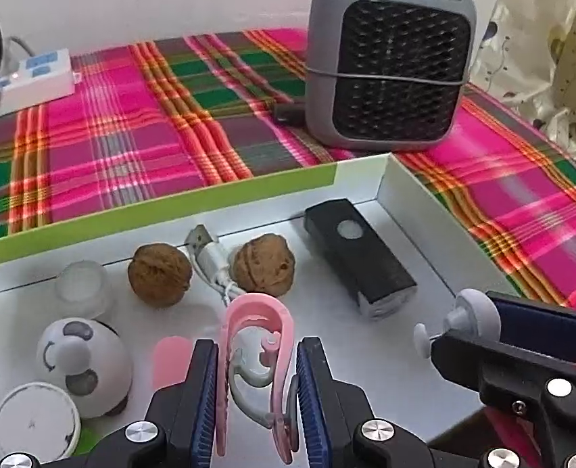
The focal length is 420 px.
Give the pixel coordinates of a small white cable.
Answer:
(213, 262)

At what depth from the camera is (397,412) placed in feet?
0.530

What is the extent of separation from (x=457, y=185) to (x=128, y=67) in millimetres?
330

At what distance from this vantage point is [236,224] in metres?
0.218

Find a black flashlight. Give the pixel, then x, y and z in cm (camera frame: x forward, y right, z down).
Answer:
[359, 269], at (18.9, 3.3, 1.6)

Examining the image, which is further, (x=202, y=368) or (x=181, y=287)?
(x=181, y=287)

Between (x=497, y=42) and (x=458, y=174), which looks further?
(x=497, y=42)

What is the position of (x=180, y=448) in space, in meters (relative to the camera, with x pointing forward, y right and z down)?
(0.070, -0.020, 0.041)

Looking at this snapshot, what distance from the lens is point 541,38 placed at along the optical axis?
1.915 feet

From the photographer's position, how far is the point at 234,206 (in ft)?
0.691

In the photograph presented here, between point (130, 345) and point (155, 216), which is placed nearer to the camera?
point (130, 345)

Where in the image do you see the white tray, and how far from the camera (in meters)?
[399,184], 0.233 meters

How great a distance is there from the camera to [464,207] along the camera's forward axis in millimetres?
268

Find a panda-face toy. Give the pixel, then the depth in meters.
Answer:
(82,366), 0.140 meters

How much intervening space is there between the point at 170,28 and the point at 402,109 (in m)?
0.359

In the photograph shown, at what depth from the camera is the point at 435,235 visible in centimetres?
21.5

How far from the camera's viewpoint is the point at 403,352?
183mm

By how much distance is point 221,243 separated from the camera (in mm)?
217

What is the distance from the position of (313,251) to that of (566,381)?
149 millimetres

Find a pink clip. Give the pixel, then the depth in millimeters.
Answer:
(262, 319), 121 millimeters

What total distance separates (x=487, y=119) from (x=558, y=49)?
39.4 cm

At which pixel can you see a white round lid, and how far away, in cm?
[35, 421], 10.9 cm

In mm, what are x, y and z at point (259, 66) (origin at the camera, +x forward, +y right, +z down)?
(401, -27, -171)
